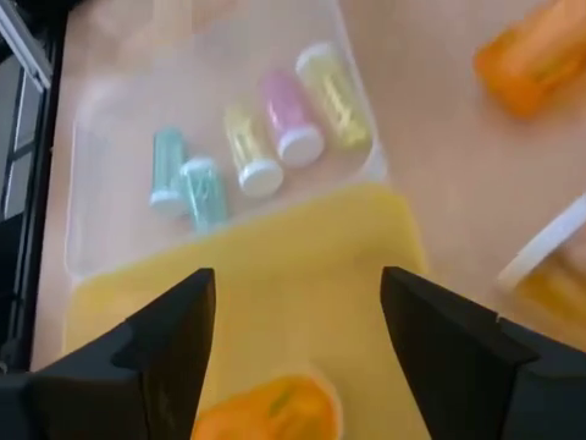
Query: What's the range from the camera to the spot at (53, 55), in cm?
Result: 43.3
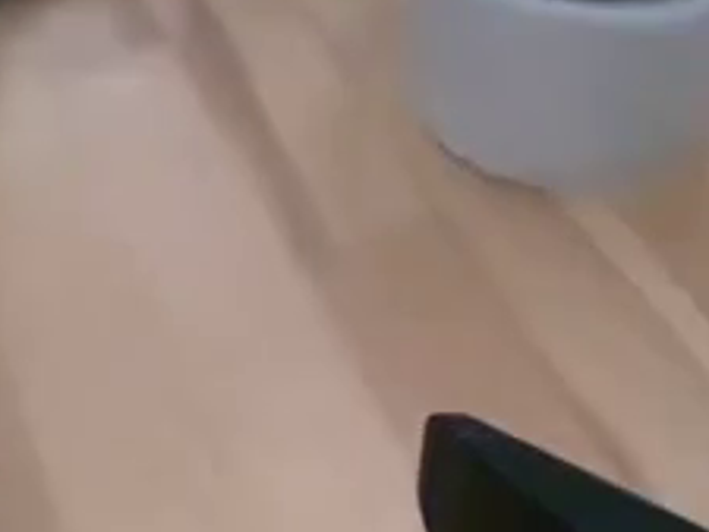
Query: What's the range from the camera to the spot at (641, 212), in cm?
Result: 33.1
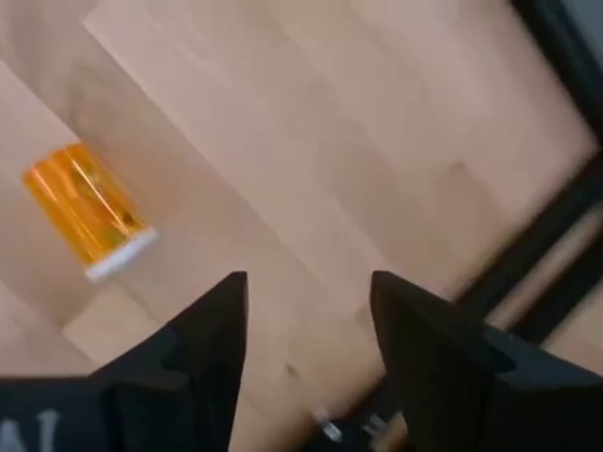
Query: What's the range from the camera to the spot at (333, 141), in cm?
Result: 28.3
